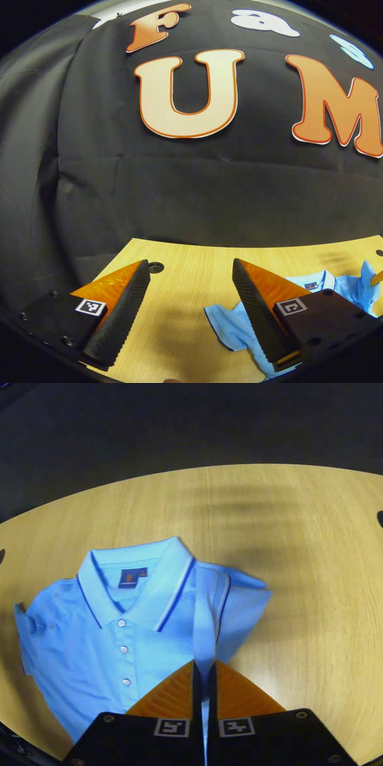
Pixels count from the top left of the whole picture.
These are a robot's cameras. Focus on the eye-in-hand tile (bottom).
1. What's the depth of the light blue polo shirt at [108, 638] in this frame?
9.1 in.
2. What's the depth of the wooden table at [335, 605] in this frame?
8.0 in.
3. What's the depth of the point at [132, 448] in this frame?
10.4 in.
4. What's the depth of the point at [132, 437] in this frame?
9.4 in.
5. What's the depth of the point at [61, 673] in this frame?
9.0 in.
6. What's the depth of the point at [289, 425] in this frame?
8.0 in.
